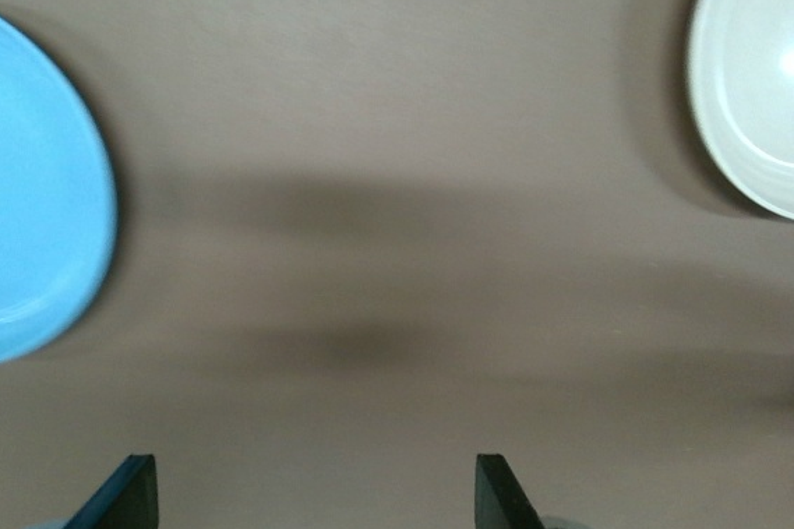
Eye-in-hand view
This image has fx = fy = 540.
- fingertips → the blue plate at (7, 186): 24.0 centimetres.
